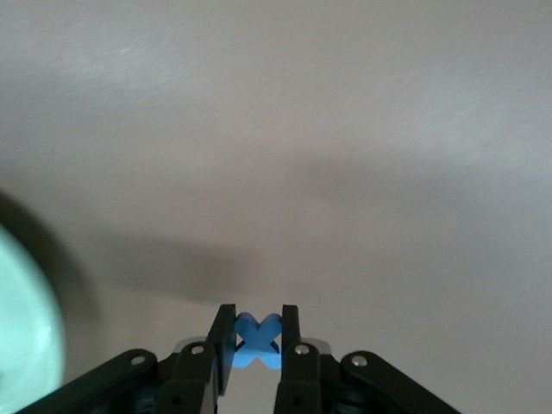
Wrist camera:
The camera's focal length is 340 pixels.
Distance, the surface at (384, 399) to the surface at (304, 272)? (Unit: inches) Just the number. 4.6
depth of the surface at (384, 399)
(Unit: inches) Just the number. 3.7
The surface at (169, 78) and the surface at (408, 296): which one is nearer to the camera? surface at (169, 78)
